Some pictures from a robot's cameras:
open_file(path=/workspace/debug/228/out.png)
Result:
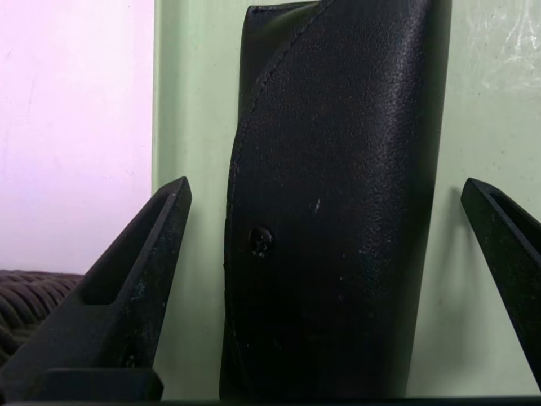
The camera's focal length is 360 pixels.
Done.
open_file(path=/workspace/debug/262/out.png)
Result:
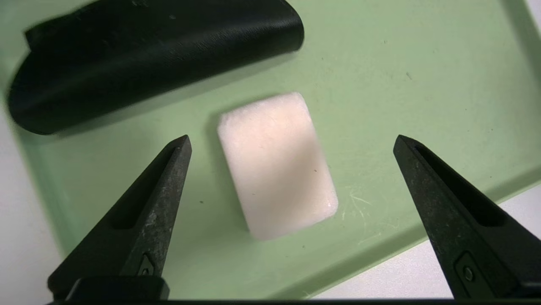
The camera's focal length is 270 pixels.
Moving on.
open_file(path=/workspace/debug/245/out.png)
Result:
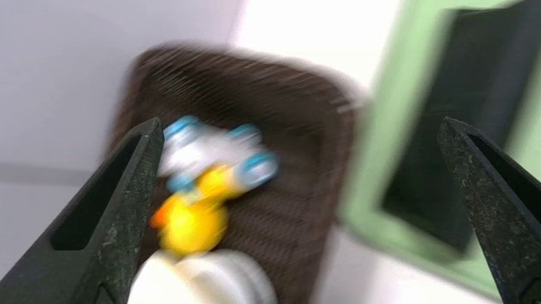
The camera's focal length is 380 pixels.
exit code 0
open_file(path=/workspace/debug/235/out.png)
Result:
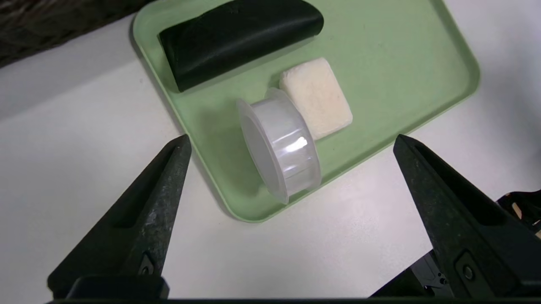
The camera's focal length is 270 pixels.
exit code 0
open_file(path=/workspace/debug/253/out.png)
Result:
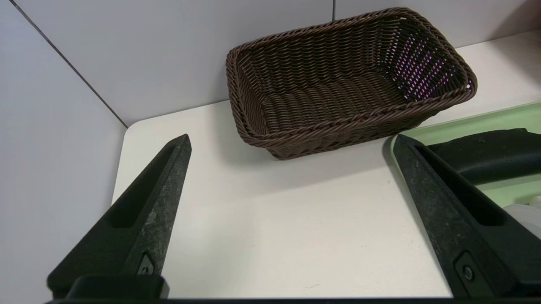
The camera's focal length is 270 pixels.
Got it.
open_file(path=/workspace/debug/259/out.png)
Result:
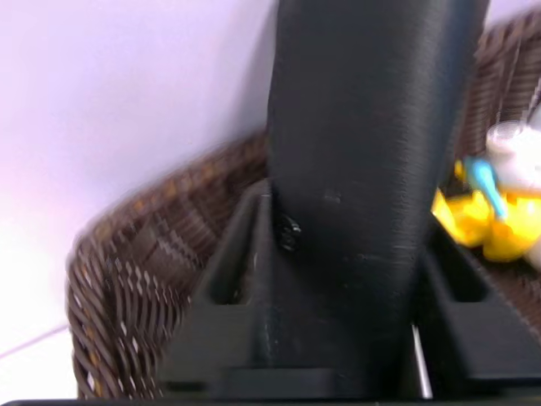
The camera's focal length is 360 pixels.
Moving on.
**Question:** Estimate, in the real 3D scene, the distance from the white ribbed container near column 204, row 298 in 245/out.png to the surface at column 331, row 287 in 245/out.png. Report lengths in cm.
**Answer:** 10.3

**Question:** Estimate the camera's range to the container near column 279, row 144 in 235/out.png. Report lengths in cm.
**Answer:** 21.4

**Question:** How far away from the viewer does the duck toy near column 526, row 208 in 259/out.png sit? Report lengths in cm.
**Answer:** 17.5

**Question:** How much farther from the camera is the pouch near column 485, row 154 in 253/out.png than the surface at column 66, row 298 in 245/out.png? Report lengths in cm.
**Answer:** 26.8

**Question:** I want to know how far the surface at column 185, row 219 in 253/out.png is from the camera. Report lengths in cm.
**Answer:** 39.0

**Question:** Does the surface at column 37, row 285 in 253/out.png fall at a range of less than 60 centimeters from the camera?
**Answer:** Yes

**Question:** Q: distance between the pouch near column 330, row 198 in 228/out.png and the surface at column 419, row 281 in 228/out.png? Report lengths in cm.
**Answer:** 4.5

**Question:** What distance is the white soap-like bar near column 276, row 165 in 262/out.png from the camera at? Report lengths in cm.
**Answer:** 16.9

